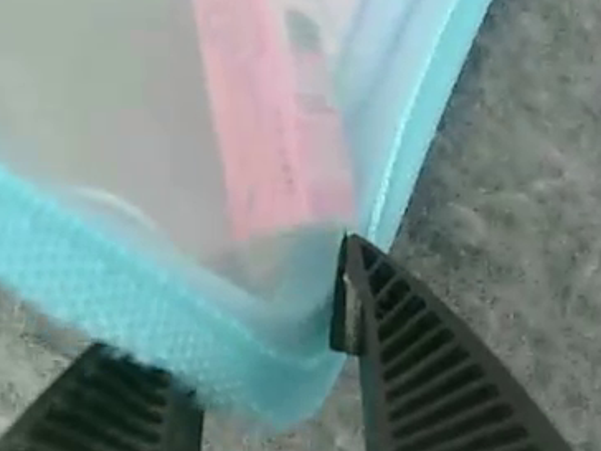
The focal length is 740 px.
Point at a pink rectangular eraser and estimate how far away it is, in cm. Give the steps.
Pixel: (279, 124)
Endpoints: (205, 67), (322, 47)
Size in pixels = sqrt((322 - 205)^2 + (67 - 47)^2) = 119 px
True size: about 2.6 cm
Depth = focal length * true size / size in pixels = 740 * 2.6 / 119 = 16.2 cm
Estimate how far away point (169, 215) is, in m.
0.16
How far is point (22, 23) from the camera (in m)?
0.15
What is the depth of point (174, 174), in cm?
16.0
